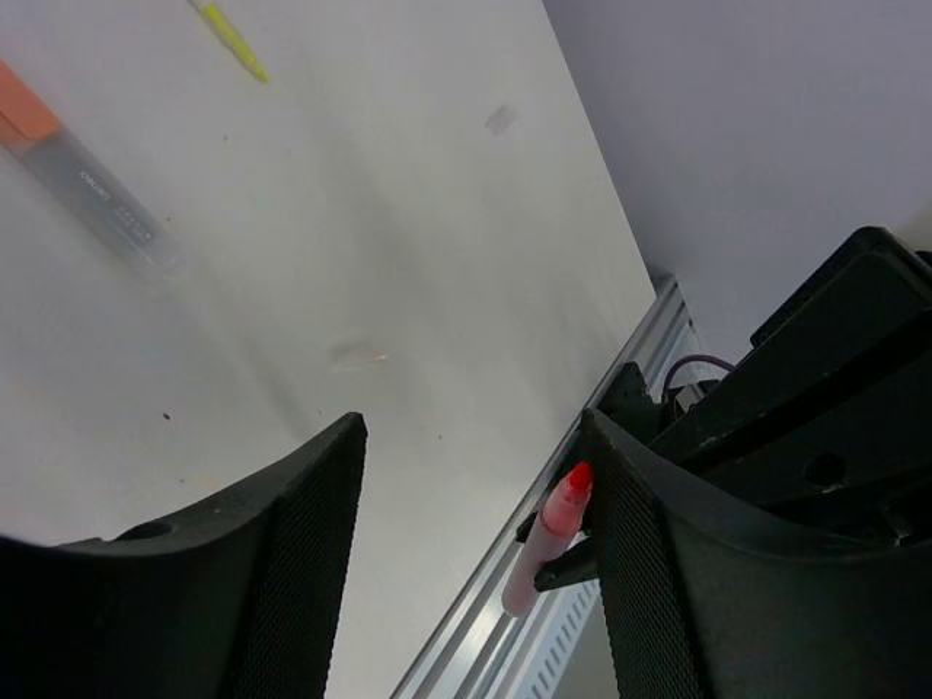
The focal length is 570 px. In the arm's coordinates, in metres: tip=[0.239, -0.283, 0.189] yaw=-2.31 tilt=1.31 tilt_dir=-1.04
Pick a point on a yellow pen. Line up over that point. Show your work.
Yellow pen: at (230, 44)
Spot straight below the gripper: (186, 468)
Error right in the picture ≈ -0.013 m (as if seen from straight overhead; perspective puts the point's pixel right of the landing spot)
Error up in the picture ≈ 0.232 m
Picture right, in the arm's axes = (cos(yaw), sin(yaw)) = (cos(-2.31), sin(-2.31)) = (-0.674, -0.739)
Picture up, in the arm's axes = (-sin(yaw), cos(yaw)) = (0.739, -0.674)
Move = error right × picture right + error up × picture up = -0.013 × (-0.674, -0.739) + 0.232 × (0.739, -0.674) = (0.180, -0.147) m
Goal = tip + move = (0.239, -0.283) + (0.180, -0.147) = (0.419, -0.430) m
Distance to move = √(0.180² + (-0.147)²) = 0.232 m
Lined up before moving (within 0.02 m)? 0.232 ≥ 0.02, so no
